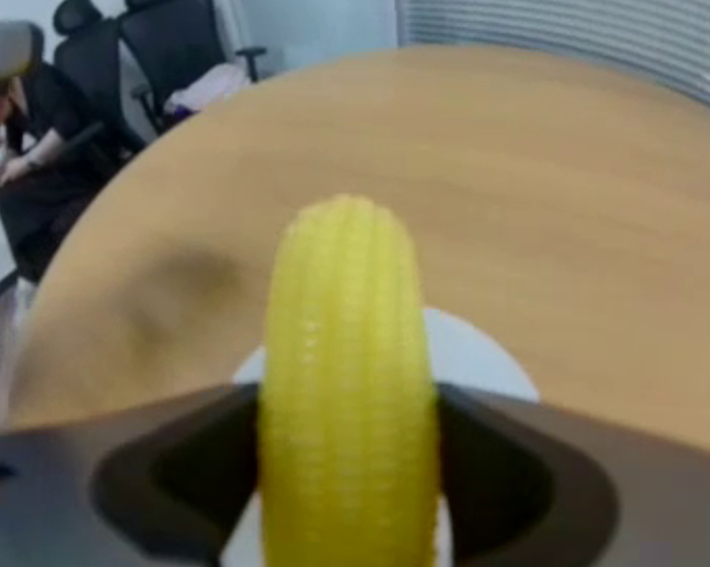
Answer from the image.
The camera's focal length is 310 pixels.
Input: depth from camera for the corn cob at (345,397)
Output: 77 millimetres
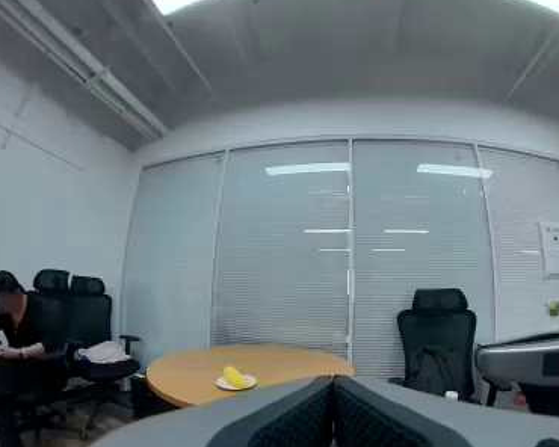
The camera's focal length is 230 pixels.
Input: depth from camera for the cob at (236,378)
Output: 750 millimetres
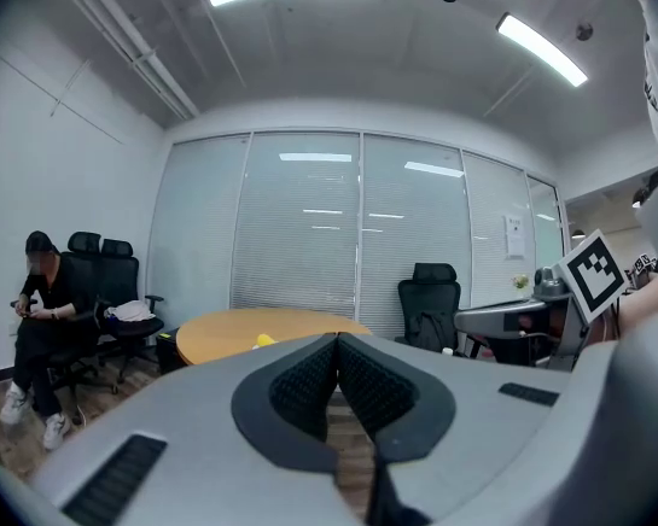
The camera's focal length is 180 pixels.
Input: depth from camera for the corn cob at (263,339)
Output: 692 millimetres
